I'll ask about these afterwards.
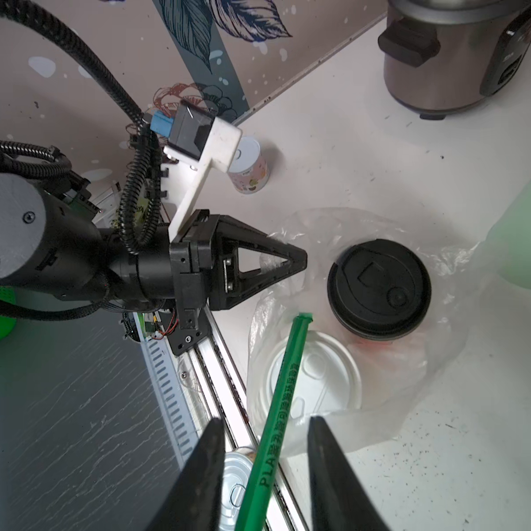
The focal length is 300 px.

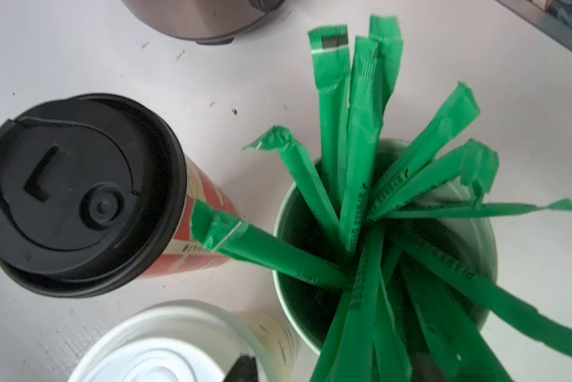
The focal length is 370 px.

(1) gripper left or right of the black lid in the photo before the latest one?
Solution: left
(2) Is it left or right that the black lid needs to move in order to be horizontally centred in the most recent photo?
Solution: right
